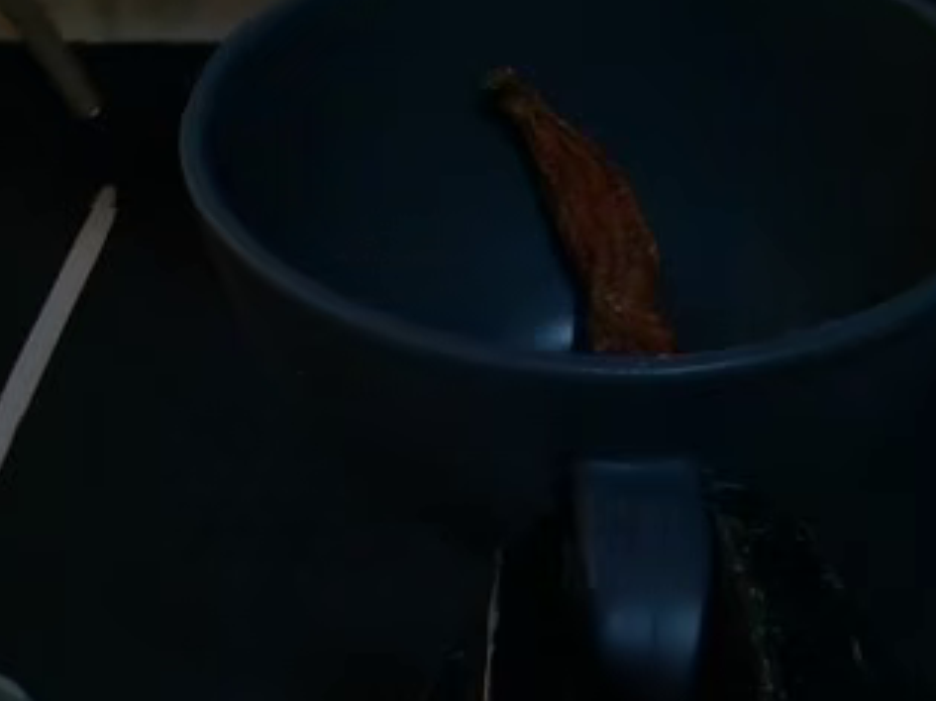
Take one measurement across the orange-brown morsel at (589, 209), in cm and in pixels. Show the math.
Actual span ≈ 1.4 cm
Edge pixels: (550, 225), (633, 193)
Span in the image = √((633 - 550)² + (225 - 193)²) = 89 px
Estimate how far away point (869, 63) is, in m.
0.157
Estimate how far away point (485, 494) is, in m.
0.113
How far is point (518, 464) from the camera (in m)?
0.109
